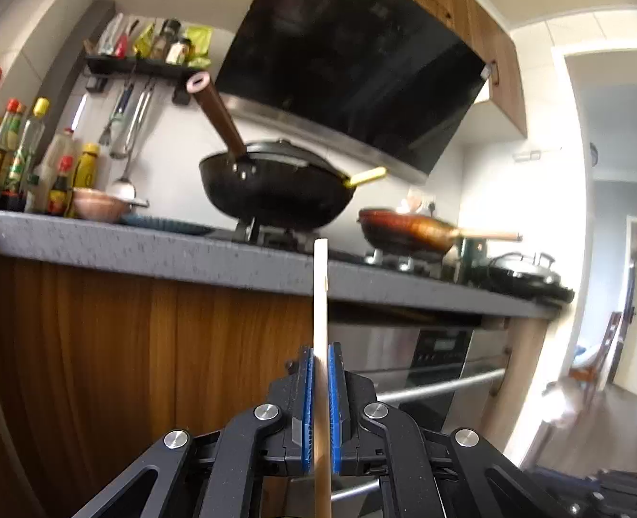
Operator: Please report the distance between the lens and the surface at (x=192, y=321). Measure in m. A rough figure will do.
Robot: Approx. 0.31 m
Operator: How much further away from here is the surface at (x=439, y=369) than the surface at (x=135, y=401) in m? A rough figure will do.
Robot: Approx. 0.26 m
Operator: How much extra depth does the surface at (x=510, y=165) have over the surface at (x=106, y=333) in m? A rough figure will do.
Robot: Approx. 0.85 m
